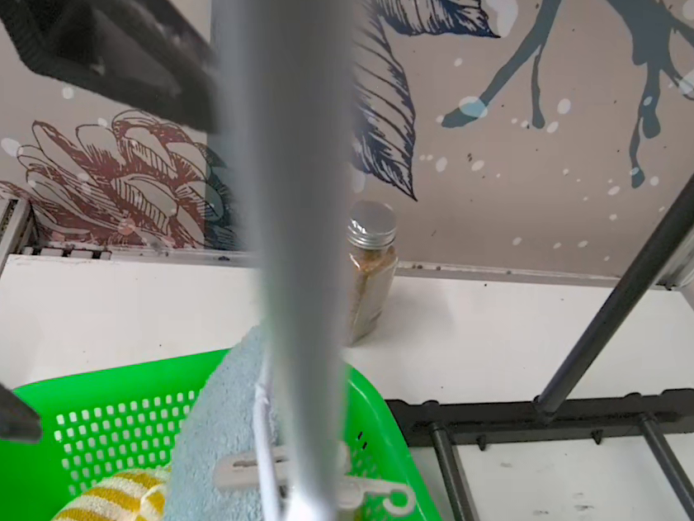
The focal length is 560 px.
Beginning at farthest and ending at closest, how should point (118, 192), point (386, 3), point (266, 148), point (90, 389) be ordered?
1. point (118, 192)
2. point (386, 3)
3. point (90, 389)
4. point (266, 148)

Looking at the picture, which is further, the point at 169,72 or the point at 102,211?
the point at 102,211

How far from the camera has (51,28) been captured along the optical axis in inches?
5.21

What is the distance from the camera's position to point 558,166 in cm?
63.2

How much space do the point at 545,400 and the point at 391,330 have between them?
143 millimetres

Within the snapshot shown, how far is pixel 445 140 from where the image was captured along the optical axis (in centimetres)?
59.2

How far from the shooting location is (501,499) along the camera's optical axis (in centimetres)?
43.0

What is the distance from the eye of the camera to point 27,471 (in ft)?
1.00

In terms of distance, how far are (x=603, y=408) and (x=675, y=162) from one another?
29.1 cm

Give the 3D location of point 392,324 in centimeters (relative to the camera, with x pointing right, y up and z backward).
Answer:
(4.1, -5.9, -54.0)

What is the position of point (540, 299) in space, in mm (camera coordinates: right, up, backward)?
(196, -41, -611)

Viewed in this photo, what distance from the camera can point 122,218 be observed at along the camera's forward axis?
0.58 metres

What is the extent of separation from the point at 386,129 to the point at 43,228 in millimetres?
378

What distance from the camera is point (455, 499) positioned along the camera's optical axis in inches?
16.17

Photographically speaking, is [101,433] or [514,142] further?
[514,142]

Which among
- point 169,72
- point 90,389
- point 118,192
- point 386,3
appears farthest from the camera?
point 118,192

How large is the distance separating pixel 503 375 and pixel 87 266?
403 mm

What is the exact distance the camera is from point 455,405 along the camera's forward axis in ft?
1.50

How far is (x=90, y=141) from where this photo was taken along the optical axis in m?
0.53

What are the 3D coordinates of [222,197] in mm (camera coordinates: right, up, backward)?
(-135, 61, -589)

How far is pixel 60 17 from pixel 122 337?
373mm

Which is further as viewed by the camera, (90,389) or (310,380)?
(90,389)

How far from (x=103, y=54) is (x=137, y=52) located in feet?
0.04
